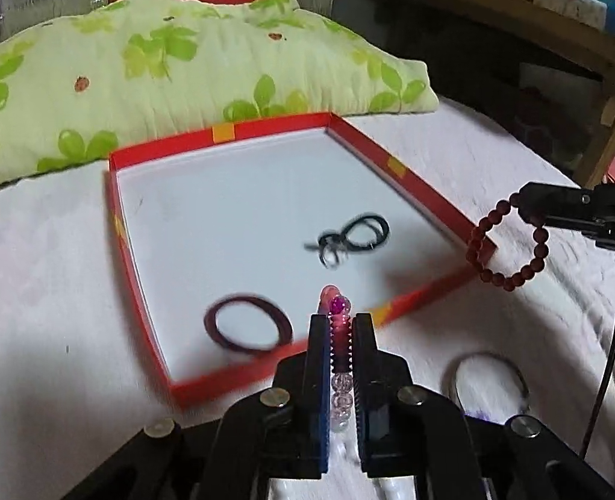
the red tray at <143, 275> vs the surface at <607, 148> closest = red tray at <143, 275>
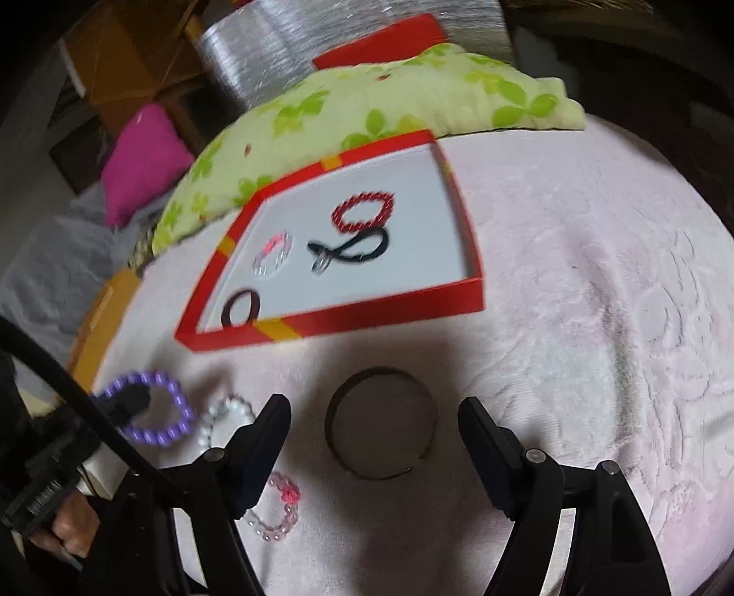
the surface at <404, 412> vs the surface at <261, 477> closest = surface at <261, 477>
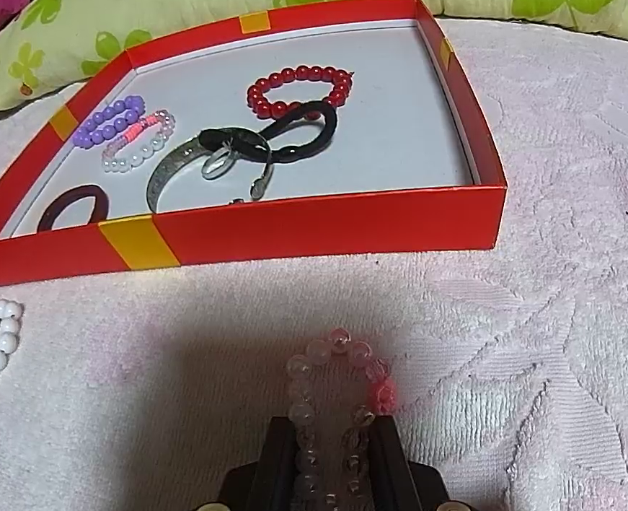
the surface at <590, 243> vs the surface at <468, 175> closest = surface at <590, 243>
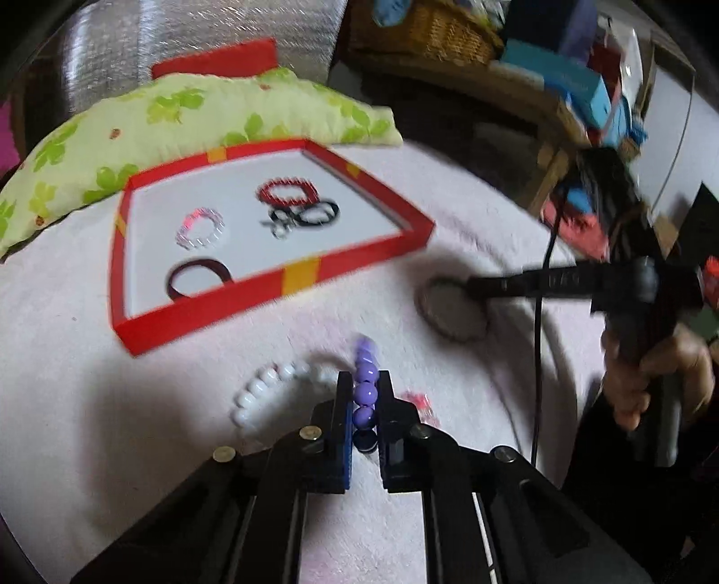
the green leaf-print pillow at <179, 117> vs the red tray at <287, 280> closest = red tray
